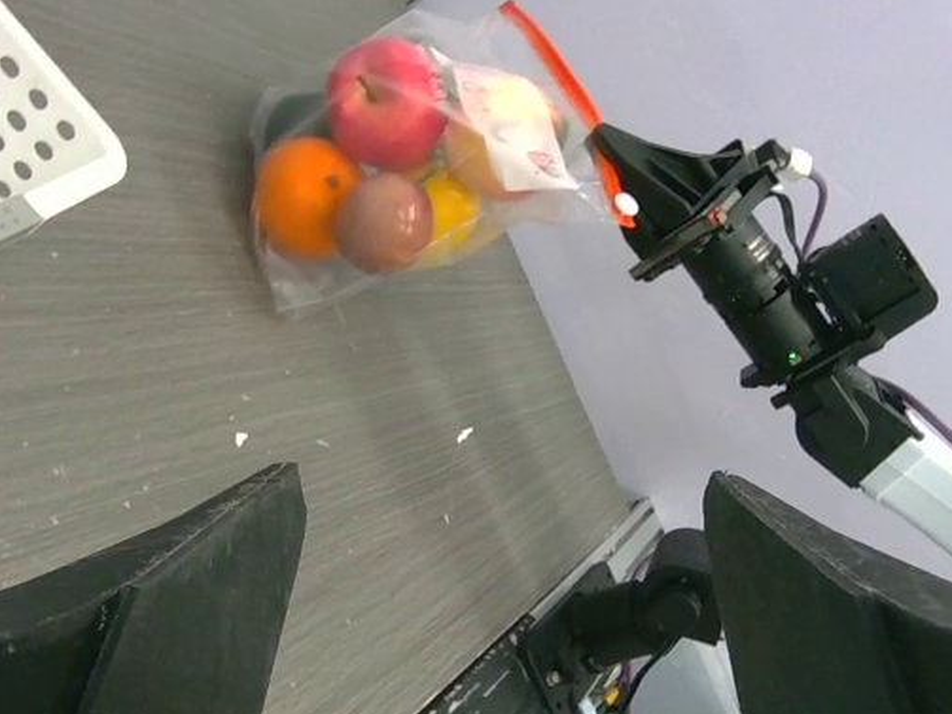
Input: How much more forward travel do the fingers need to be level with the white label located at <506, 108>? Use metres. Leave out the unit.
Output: 0.339
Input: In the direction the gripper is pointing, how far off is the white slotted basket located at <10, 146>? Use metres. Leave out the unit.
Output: 0.202
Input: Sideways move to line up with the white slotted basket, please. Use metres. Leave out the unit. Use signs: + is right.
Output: -0.216
